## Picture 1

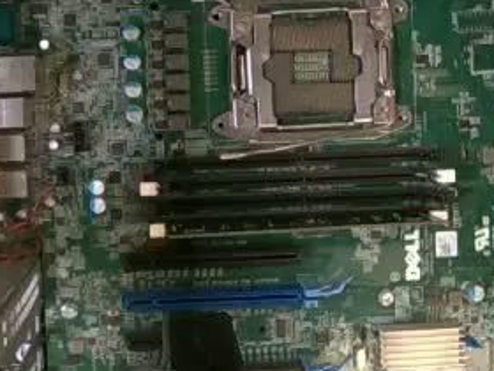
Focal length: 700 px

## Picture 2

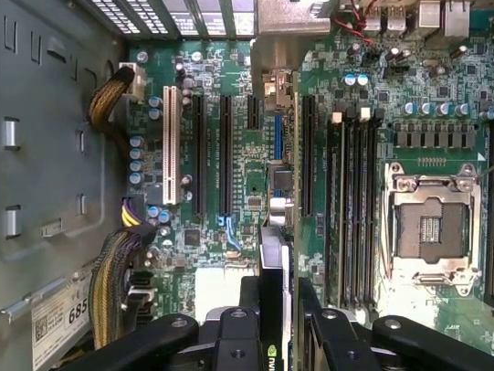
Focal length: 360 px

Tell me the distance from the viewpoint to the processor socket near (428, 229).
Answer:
~274 mm.
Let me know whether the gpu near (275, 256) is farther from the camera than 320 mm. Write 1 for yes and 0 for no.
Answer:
0
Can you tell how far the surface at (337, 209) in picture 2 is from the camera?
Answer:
~272 mm.
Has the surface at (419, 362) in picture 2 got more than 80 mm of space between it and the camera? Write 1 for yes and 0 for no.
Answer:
1
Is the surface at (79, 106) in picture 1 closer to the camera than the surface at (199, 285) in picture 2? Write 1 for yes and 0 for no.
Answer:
0
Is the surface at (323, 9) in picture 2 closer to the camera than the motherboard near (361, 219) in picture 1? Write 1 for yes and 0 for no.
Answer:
1
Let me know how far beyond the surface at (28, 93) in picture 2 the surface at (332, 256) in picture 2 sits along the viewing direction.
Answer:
~110 mm.
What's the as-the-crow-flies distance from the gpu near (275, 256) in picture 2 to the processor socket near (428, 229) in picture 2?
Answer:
~181 mm.
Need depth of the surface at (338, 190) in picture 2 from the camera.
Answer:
~271 mm.
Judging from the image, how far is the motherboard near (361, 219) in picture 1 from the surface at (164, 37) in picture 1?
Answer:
~136 mm.
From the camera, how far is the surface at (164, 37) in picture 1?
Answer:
~344 mm.
